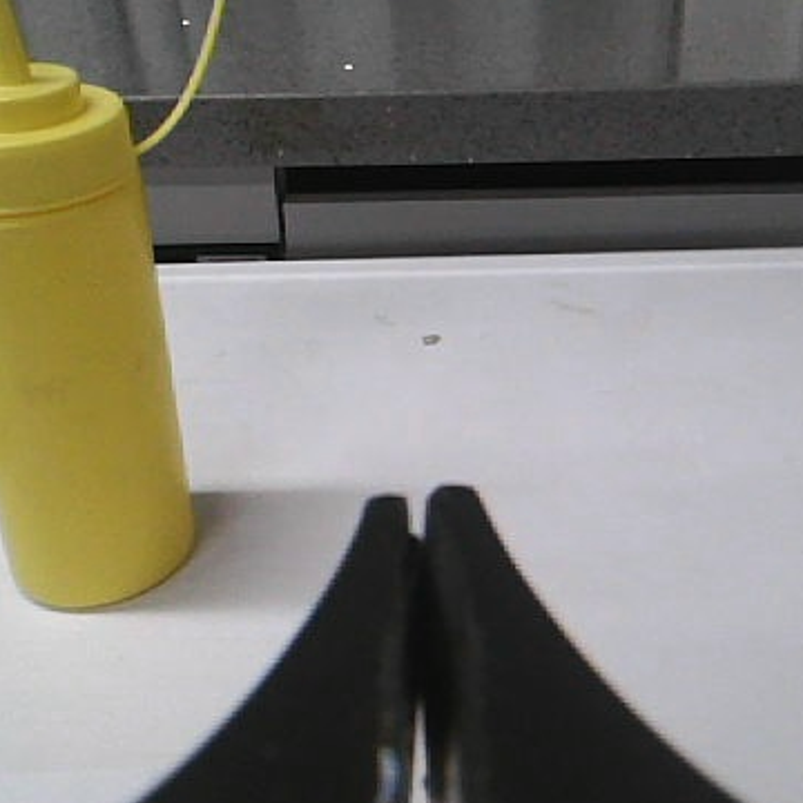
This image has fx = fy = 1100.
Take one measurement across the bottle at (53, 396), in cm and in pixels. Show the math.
Real span ~ 17.8 cm
Edge pixels: (33, 62), (67, 608)
Span in pixels = sqrt((67 - 33)**2 + (608 - 62)**2) = 547 px
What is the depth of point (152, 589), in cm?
37.9
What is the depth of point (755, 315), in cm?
53.5
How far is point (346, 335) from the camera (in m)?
0.53
